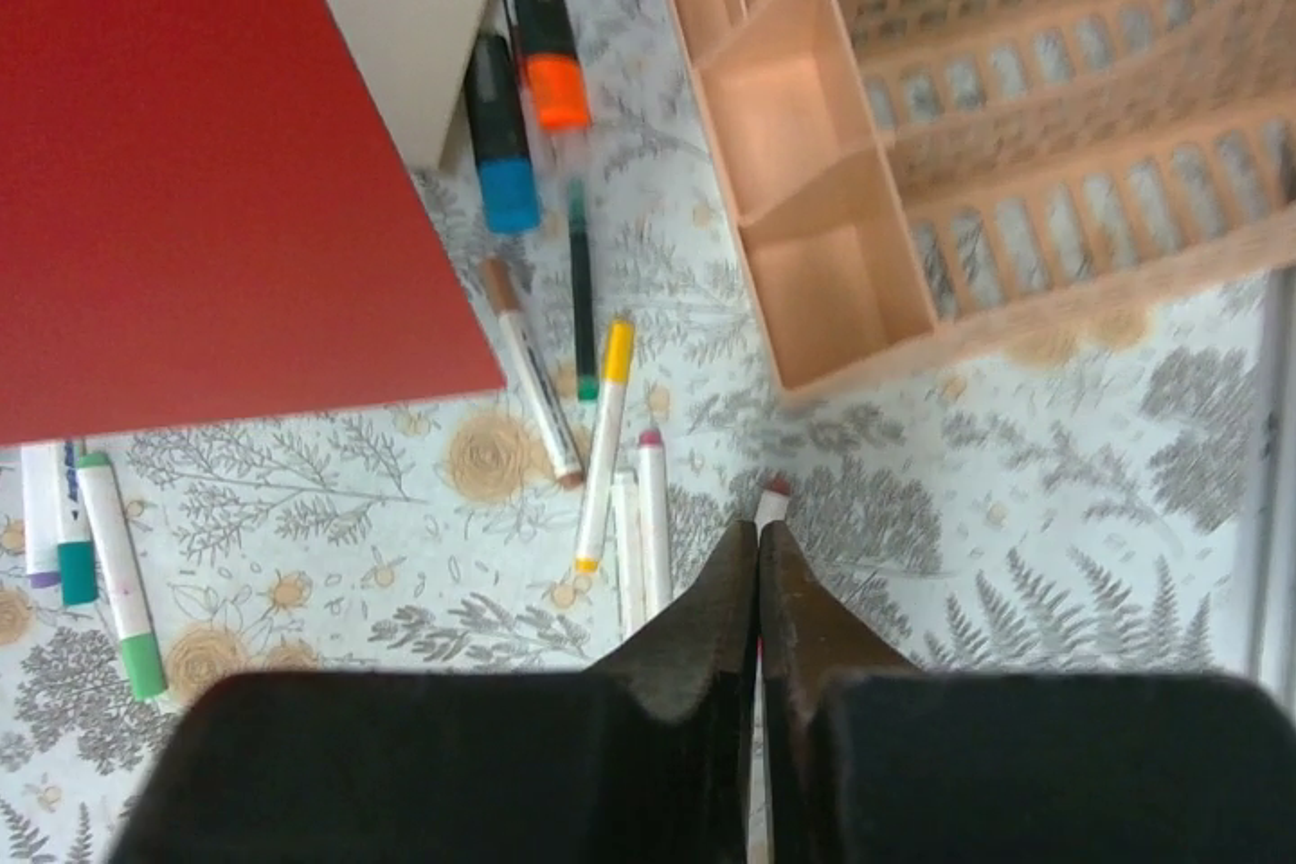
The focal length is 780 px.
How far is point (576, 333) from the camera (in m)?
0.39
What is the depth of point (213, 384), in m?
0.20
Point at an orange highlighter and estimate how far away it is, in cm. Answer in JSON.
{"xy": [546, 36], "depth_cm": 39.3}
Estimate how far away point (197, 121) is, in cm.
13.2
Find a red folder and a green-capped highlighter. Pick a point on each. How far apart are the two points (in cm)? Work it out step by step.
Red folder: pixel (229, 287), depth ≈ 17.0 cm
Green-capped highlighter: pixel (96, 472), depth ≈ 38.1 cm
Offset across the image ≈ 21.8 cm
Depth offset = 38.1 - 17.0 = 21.1 cm
Straight-line distance = √(offset across the image² + depth offset²) = √(21.8² + 21.1²) = 30.3 cm
